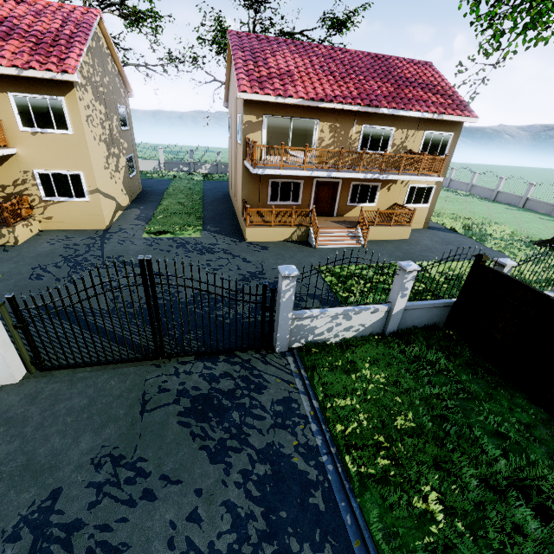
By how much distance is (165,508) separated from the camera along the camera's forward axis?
175 inches

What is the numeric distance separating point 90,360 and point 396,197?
17.8m

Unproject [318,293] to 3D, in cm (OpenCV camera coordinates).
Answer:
(158, 62, 1067)

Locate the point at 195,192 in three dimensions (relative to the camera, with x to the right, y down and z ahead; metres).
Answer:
(-6.97, -7.19, 23.59)

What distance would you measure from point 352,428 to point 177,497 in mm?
3419

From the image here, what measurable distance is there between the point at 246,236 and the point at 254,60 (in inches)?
360

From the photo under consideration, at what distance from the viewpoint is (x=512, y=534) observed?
4387 millimetres

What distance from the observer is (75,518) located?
13.9ft

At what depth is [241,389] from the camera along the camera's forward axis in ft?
21.4

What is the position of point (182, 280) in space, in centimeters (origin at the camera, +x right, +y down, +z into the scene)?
(-367, 15, 1071)

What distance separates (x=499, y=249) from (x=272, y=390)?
57.0 ft

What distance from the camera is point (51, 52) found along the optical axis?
11.6m

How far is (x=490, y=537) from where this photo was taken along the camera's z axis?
4438 mm

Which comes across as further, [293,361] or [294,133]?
[294,133]

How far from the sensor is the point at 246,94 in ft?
41.8

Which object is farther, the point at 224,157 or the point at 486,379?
the point at 224,157

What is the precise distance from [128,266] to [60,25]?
463 inches

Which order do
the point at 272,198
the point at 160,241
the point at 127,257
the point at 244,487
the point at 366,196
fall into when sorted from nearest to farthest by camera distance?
the point at 244,487 → the point at 127,257 → the point at 160,241 → the point at 272,198 → the point at 366,196

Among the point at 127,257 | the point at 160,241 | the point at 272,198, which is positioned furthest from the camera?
the point at 272,198

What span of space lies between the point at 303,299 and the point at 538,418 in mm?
6686

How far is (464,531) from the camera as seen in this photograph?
14.4ft

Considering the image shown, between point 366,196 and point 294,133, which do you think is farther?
point 294,133

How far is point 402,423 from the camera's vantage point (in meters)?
5.92
